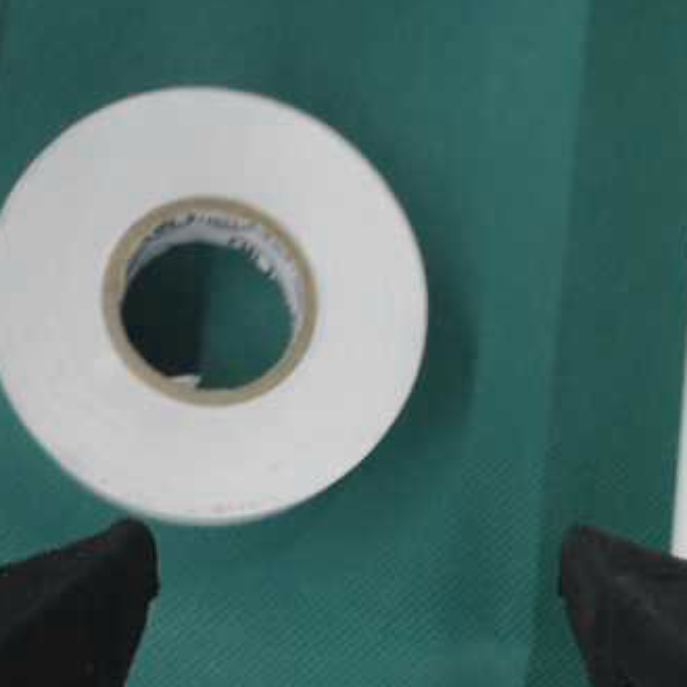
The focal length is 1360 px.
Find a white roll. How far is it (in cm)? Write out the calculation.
Position in the image: (170, 168)
Edges: (48, 147), (360, 459)
Apparent span = √((360 - 48)² + (459 - 147)²) = 441 px
Real span ≈ 7.5 cm
Distance = focal length × real span / apparent span = 1360 × 7.5 / 441 = 23.1 cm
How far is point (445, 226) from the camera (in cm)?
26.0
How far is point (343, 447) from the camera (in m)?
0.235
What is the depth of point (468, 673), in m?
0.252
